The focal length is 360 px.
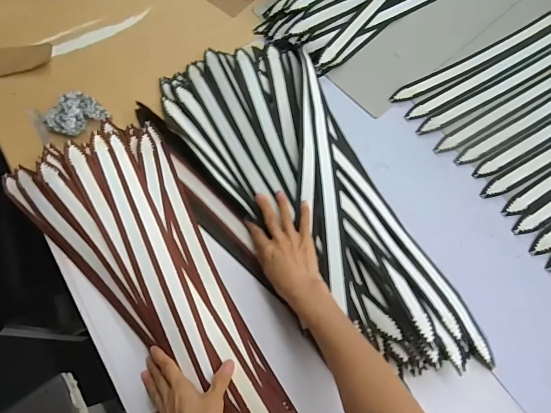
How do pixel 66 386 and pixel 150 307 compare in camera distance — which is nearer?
pixel 66 386

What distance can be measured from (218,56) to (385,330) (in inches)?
22.20

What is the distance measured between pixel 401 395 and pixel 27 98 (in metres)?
0.775

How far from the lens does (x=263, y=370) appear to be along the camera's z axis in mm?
484

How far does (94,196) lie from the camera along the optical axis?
0.555m

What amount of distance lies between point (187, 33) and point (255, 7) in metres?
0.168

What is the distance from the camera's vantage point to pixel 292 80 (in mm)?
659

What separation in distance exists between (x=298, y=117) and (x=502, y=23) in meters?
0.627

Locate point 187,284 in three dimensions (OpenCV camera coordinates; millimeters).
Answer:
(-127, 113, 511)

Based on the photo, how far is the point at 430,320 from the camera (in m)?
0.489

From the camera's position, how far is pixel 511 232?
24.17 inches

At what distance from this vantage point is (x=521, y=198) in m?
0.642

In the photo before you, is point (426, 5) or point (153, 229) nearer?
point (153, 229)

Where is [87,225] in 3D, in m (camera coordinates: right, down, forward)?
(-0.286, 0.029, 0.541)

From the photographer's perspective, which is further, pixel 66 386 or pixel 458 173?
pixel 458 173

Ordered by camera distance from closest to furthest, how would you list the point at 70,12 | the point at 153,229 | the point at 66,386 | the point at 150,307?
the point at 66,386 → the point at 150,307 → the point at 153,229 → the point at 70,12

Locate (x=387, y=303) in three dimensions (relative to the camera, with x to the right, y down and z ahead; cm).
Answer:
(16.0, 13.9, 50.5)

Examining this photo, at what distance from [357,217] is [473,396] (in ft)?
1.015

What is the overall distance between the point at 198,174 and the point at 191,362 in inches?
11.90

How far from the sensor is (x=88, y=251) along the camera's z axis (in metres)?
0.536

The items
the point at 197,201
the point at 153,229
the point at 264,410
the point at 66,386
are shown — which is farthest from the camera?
the point at 197,201

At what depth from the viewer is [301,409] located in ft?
1.607

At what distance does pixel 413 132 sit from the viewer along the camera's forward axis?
0.682m
